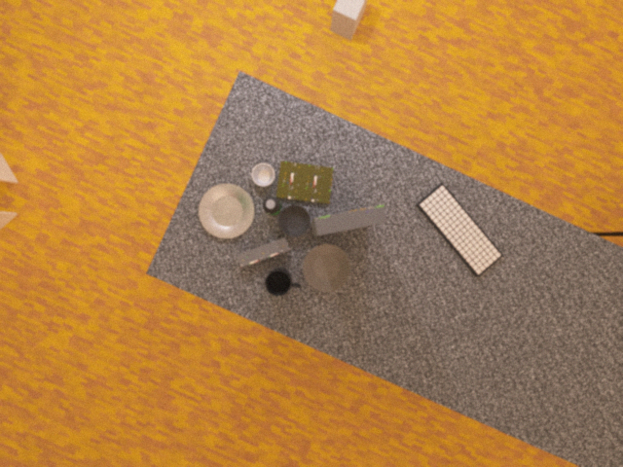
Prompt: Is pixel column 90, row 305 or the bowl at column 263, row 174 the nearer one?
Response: The bowl at column 263, row 174

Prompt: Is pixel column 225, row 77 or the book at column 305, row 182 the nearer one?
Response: The book at column 305, row 182

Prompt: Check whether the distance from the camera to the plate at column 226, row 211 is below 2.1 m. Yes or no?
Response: Yes

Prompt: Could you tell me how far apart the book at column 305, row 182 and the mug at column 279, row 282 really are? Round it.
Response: 0.4 m

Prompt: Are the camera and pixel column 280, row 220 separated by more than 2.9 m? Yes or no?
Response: No

